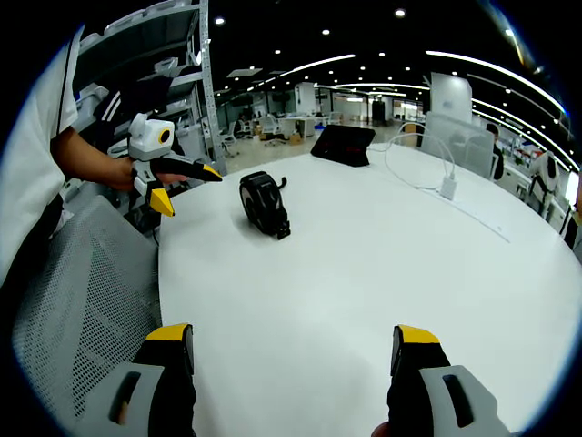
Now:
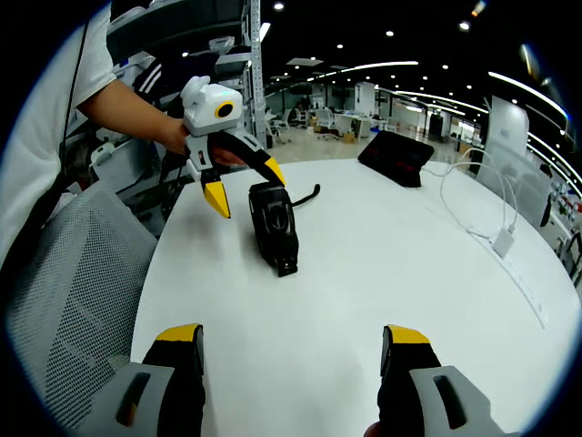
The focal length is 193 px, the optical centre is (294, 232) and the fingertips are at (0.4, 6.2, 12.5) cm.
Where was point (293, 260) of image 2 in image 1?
[286, 225]
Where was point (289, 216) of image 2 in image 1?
[278, 192]
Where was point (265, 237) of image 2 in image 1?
[261, 212]
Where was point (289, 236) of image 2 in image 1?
[279, 208]
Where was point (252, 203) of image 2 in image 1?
[246, 189]
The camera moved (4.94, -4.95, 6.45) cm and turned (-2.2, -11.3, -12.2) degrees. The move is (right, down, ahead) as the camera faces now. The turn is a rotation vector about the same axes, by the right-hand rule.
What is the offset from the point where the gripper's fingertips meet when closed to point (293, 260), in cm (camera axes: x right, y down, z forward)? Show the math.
In image 1: (286, 225)
Lens distortion: small
With the camera's turn undone = (286, 225) rotated by (2.2, 11.3, 12.2) degrees = (327, 220)
Shift in y = 220 − 260 = -40 px
Pixels from centre = 220 − 232 = -12 px
Depth = (focal length × move down − pixels from centre × move ahead) ÷ shift = (193 × (-4.95) − (-12) × 6.45) ÷ (-40) = (-955.35 − (-77.4)) ÷ (-40) = -877.95 ÷ (-40) = 21.9 cm
Right of the camera = (x − centre x) × depth ÷ focal length = (293 − 294) × 21.9 ÷ 193 = -0.1 cm
Down from the camera = (y − centre y) × depth ÷ focal length = (260 − 232) × 21.9 ÷ 193 = 3.2 cm
Offset = (right, down, depth) − fingertips = (-0.1, 3.2, 21.9) − (0.4, 6.2, 12.5) = (-0.5, -3.0, 9.4) cm
Between the fingers? no
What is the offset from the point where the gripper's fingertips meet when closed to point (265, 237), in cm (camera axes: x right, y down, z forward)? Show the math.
In image 1: (261, 212)
Lens distortion: small
With the camera's turn undone = (261, 212) rotated by (2.2, 11.3, 12.2) degrees = (305, 202)
Shift in x = 305 − 265 = 40 px
Pixels from centre = 305 − 294 = 11 px
Depth = (focal length × move right − pixels from centre × move ahead) ÷ shift = (193 × 4.94 − 11 × 6.45) ÷ 40 = (953.42 − 70.95) ÷ 40 = 882.47 ÷ 40 = 22.1 cm
Right of the camera = (x − centre x) × depth ÷ focal length = (265 − 294) × 22.1 ÷ 193 = -3.3 cm
Down from the camera = (y − centre y) × depth ÷ focal length = (237 − 232) × 22.1 ÷ 193 = 0.6 cm
Offset = (right, down, depth) − fingertips = (-3.3, 0.6, 22.1) − (0.4, 6.2, 12.5) = (-3.7, -5.6, 9.6) cm
Between the fingers? no
